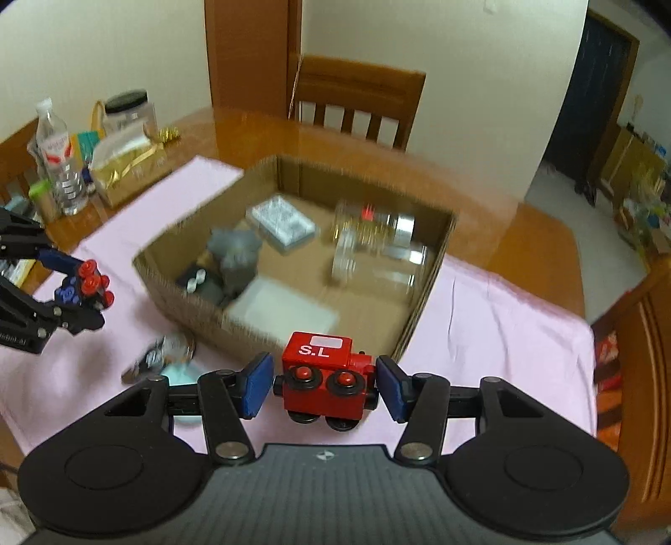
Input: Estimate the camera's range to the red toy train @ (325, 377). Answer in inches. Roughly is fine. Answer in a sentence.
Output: The distance from the camera to the red toy train @ (325, 377) is 5 inches.
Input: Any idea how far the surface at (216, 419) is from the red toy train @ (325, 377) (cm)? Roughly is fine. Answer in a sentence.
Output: Measured point to point, the surface at (216, 419) and the red toy train @ (325, 377) are 6 centimeters apart.
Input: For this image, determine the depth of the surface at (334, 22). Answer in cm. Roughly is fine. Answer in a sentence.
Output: From the lens, the surface at (334, 22) is about 154 centimeters away.
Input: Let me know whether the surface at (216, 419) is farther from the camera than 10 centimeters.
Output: no
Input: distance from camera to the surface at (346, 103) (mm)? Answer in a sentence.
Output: From the lens, the surface at (346, 103) is about 779 millimeters away.
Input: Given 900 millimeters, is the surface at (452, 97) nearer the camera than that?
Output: no
